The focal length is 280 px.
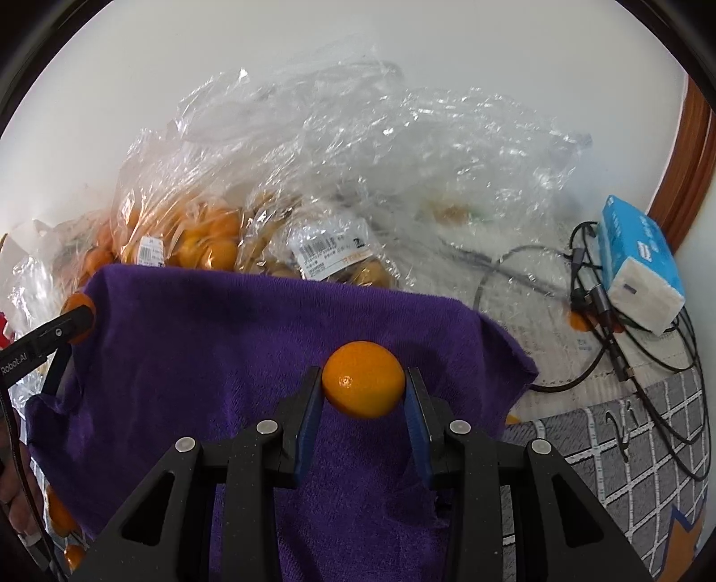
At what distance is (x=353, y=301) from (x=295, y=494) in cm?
10.9

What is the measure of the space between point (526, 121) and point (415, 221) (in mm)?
110

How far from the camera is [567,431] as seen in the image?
12.1 cm

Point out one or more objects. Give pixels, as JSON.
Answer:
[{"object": "blue tissue pack", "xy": [640, 269]}]

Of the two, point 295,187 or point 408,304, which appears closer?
point 408,304

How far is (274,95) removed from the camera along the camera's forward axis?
0.175 metres

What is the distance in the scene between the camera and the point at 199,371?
0.155m

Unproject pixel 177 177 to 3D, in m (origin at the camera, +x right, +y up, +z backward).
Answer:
(-0.178, 0.121, -0.199)

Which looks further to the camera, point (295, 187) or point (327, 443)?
point (295, 187)

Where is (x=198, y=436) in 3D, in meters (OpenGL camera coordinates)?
(-0.098, -0.079, -0.130)

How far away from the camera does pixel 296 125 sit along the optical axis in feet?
0.611

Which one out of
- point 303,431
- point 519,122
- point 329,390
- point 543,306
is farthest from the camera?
point 543,306

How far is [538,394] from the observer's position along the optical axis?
0.466 ft

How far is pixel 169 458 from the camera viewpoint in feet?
0.173

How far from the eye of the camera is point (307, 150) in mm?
190

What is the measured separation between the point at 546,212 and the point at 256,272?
0.231m

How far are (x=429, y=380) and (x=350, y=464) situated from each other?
60mm

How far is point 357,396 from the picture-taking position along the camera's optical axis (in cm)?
9.8
